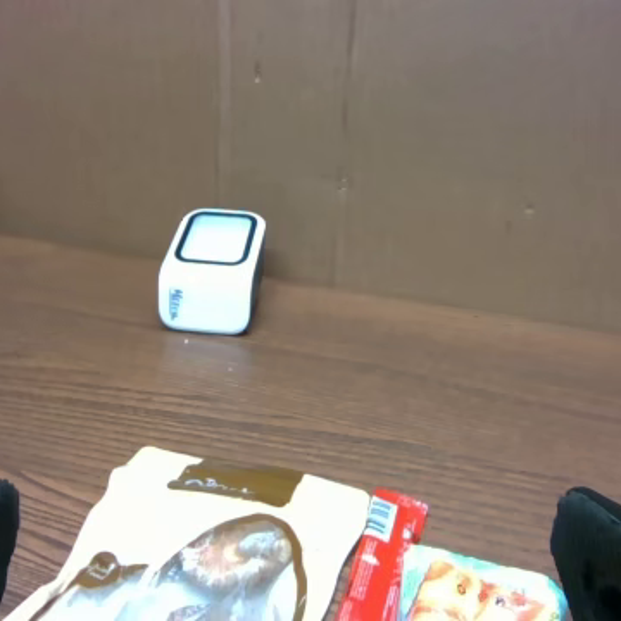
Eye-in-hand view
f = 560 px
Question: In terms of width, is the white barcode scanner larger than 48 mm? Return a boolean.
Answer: true

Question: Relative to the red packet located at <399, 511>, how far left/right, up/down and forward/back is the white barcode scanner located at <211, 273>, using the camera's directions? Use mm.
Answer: 137 mm to the left, then 152 mm up, then 186 mm forward

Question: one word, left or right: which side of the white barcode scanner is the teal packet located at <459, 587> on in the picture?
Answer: right

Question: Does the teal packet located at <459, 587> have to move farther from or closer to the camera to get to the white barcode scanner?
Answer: farther

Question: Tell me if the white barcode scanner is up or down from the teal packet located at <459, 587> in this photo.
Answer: up

